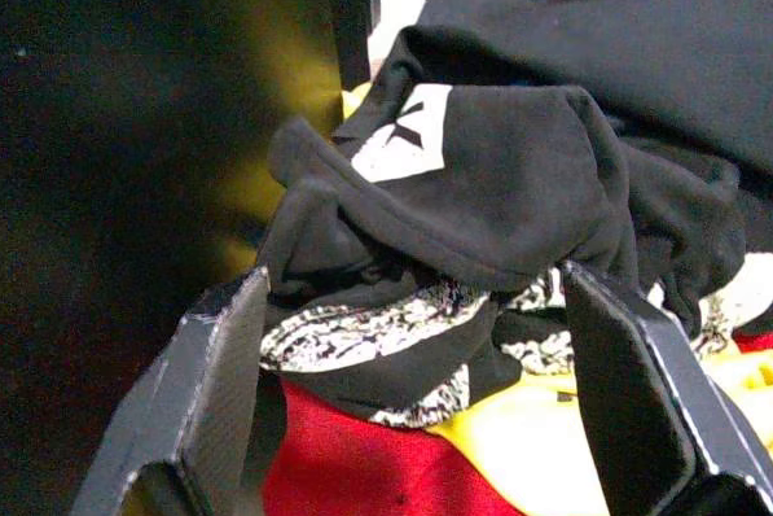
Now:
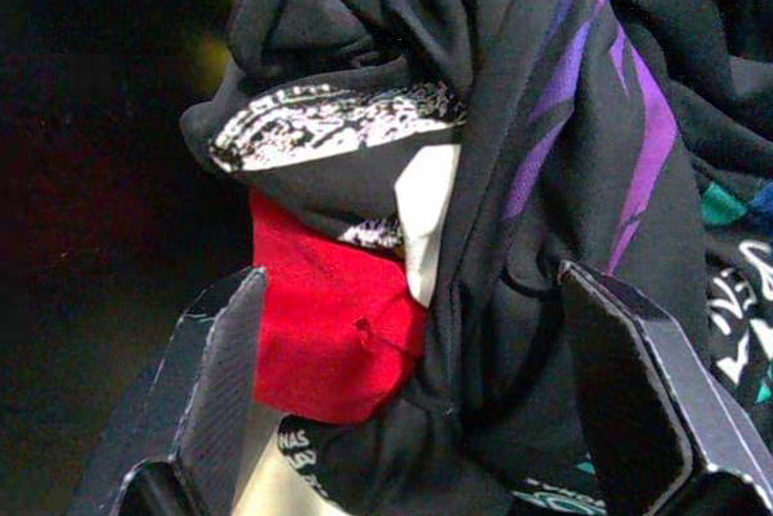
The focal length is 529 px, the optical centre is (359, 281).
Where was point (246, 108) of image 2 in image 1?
[278, 326]
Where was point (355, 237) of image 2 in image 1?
[384, 419]
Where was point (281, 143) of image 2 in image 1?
[308, 355]
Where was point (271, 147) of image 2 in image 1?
[301, 358]
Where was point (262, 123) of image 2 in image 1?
[292, 339]
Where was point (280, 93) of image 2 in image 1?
[306, 313]
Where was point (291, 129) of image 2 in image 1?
[318, 343]
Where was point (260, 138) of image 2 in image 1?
[292, 350]
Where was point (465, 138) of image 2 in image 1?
[472, 343]
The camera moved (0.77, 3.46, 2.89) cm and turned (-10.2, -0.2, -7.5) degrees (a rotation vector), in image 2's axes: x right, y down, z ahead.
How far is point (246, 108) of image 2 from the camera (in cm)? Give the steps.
In image 1: (278, 326)
Lens distortion: small
With the camera's turn undone = (278, 326) rotated by (10.2, 0.2, 7.5) degrees = (281, 221)
Parallax in y = 221 - 108 = 113 px
Pixels from centre = 221 - 281 = -60 px
Depth = (focal length * move down - pixels from centre * move ahead) / parallax = (529 * 3.46 - (-60) * 2.89) / 113 = (1830.34 - (-173.4)) / 113 = 2003.74 / 113 = 17.7 cm
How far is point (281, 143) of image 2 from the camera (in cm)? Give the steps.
In image 1: (308, 355)
Lens distortion: small
With the camera's turn undone = (308, 355) rotated by (10.2, 0.2, 7.5) degrees = (307, 253)
Parallax in y = 253 - 143 = 110 px
Pixels from centre = 253 - 281 = -28 px
Depth = (focal length * move down - pixels from centre * move ahead) / parallax = (529 * 3.46 - (-28) * 2.89) / 110 = (1830.34 - (-80.92)) / 110 = 1911.26 / 110 = 17.4 cm
